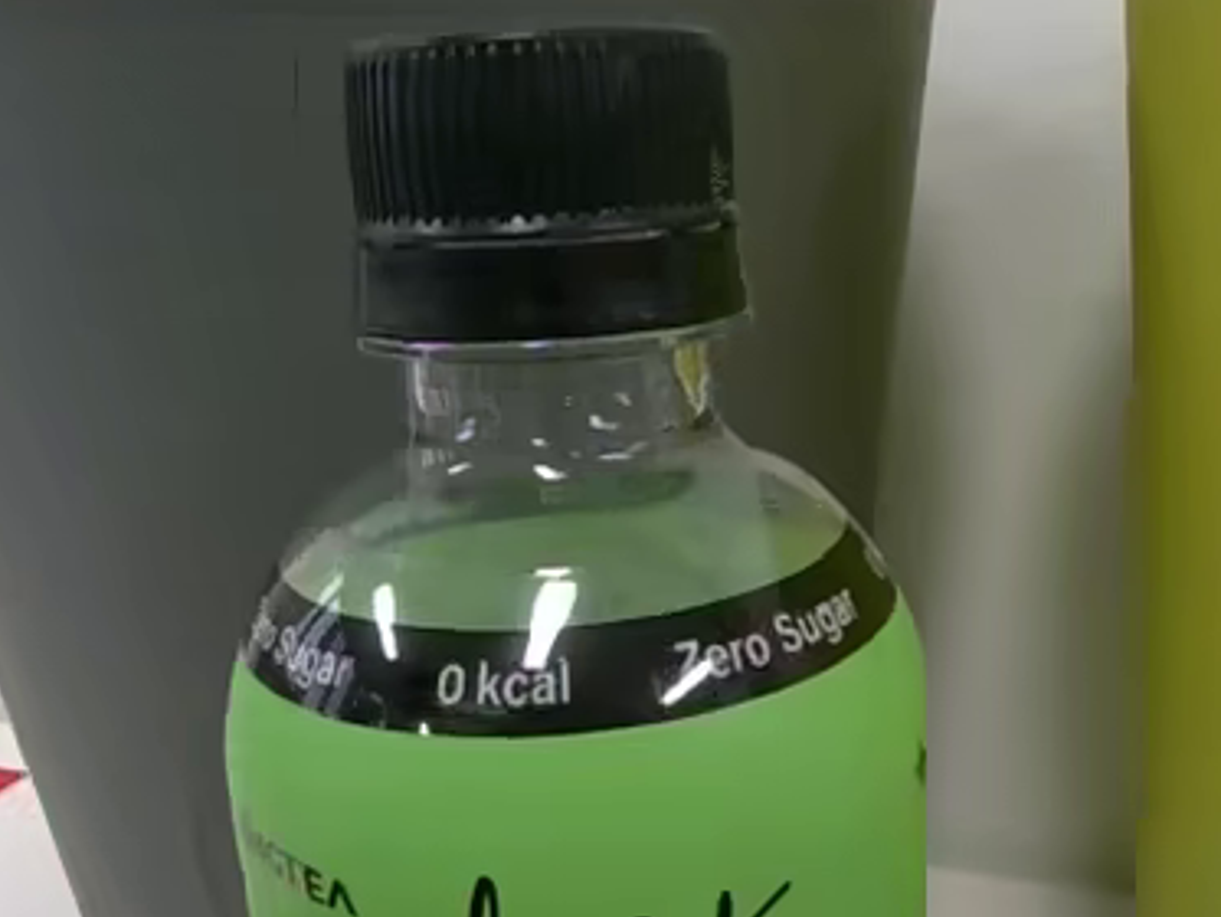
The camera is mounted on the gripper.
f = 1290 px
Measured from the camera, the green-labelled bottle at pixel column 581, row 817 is 8.9 cm away.
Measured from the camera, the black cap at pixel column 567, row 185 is 9.0 cm away.
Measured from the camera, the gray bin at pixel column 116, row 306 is 15.5 cm away.
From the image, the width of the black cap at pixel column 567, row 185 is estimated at 2.9 cm.
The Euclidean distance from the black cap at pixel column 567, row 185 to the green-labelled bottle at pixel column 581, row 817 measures 4.4 cm.
